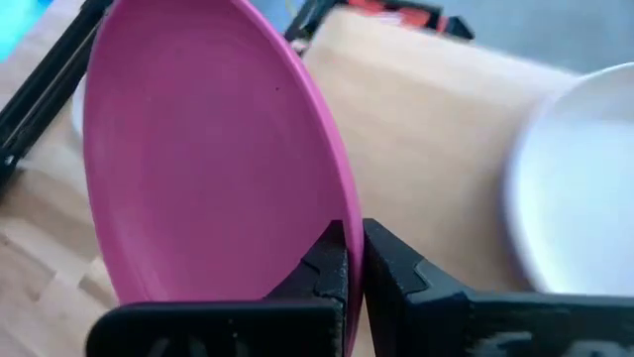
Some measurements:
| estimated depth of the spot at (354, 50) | 29.3 centimeters |
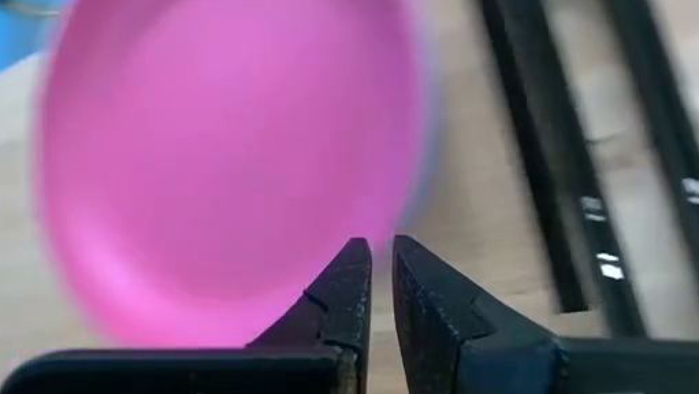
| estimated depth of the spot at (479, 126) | 18.2 centimeters |
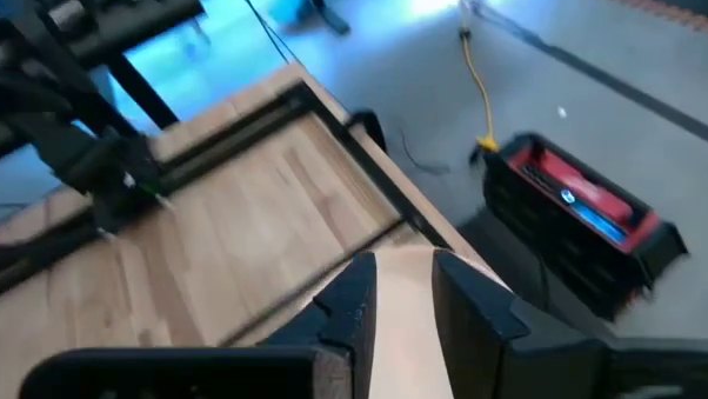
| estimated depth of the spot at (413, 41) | 216.8 centimeters |
